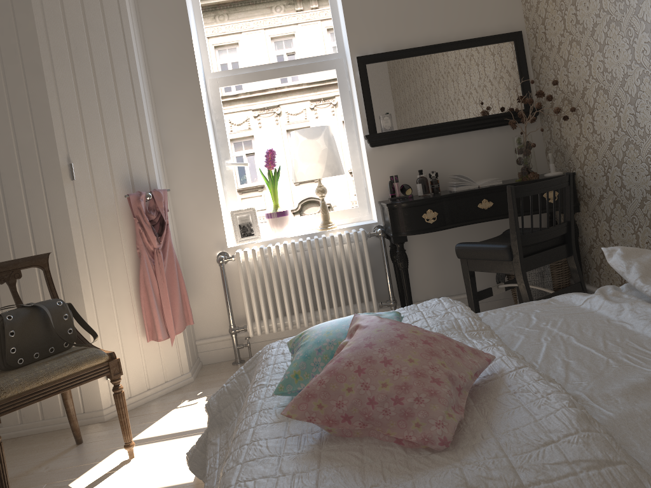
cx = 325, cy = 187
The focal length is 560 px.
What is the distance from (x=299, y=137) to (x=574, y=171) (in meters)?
1.62

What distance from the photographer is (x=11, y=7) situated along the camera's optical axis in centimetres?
279

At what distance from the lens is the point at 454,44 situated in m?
3.51

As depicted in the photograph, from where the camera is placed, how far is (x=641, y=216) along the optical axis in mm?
2649

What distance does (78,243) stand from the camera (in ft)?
9.28

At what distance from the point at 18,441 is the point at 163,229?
123 centimetres

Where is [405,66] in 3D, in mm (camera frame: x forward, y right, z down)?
(3513, 504, -759)

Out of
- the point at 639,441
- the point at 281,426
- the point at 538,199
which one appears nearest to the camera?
the point at 639,441

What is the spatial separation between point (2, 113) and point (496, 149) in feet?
9.17

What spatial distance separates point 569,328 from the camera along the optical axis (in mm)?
1634

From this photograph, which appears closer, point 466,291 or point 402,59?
point 466,291

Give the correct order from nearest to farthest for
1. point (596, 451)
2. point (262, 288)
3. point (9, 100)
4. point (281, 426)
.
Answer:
1. point (596, 451)
2. point (281, 426)
3. point (9, 100)
4. point (262, 288)

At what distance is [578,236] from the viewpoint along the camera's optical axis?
3248 millimetres

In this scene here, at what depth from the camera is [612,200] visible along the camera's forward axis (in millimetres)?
2872

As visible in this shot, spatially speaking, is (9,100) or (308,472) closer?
(308,472)

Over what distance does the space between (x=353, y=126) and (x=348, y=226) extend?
69 centimetres

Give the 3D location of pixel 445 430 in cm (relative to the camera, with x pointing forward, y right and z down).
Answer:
(102, 22, 44)

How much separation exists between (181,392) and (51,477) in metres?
0.83

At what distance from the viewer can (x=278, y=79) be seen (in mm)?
3740

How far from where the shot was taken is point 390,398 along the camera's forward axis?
1093 mm

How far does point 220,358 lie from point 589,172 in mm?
2417

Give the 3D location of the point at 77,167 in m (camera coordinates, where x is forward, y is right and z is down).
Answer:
(2.87, -1.27, -0.10)
